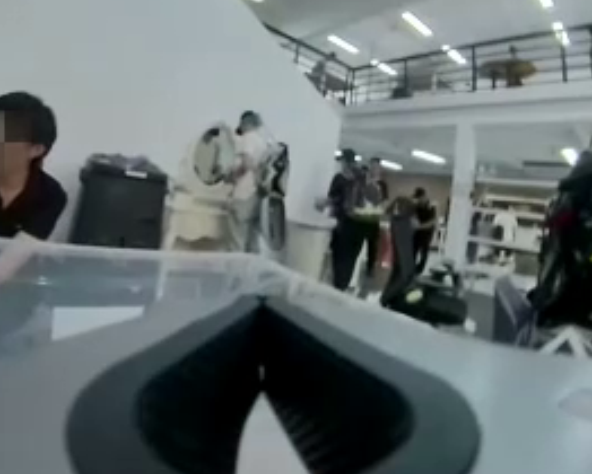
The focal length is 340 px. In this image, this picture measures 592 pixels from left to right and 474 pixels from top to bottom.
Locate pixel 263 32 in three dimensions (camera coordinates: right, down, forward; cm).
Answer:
(-33.3, -224.6, 328.4)

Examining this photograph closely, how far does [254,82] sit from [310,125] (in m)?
1.02

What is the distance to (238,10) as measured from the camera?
3.00m

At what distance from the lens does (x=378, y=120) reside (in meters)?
6.09

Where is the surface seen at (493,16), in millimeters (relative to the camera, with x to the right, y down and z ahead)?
(4611, -4525, 6018)

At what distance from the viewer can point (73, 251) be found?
494 millimetres

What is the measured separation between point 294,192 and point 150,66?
2.23 meters

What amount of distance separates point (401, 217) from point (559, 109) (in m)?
3.64

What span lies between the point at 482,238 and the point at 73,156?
5.59 metres

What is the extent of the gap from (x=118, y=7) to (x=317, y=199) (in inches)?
126.25

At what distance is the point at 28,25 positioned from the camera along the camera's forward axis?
1.73m

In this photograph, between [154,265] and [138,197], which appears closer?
[154,265]

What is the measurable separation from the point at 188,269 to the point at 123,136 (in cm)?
239.0

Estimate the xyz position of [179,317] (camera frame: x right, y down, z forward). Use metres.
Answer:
(-0.208, 0.154, 0.621)

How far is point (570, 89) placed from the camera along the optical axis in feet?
12.39

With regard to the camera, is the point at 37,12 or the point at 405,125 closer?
the point at 37,12

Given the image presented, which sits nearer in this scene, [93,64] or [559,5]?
[93,64]

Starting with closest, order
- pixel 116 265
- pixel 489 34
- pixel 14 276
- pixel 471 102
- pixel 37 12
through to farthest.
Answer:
1. pixel 14 276
2. pixel 116 265
3. pixel 37 12
4. pixel 471 102
5. pixel 489 34

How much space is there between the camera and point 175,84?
271.3 cm

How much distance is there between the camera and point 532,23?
19.622 ft

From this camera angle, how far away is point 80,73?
6.933ft

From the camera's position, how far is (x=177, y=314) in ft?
2.03

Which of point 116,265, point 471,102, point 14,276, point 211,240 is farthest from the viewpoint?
point 471,102
